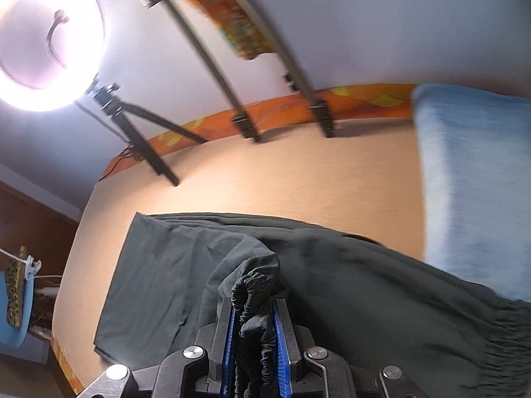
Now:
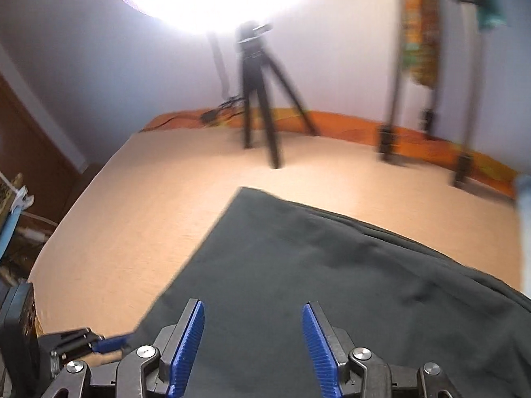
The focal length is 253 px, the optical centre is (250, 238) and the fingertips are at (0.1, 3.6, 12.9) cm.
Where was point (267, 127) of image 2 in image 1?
[152, 157]
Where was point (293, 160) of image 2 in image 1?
[188, 173]
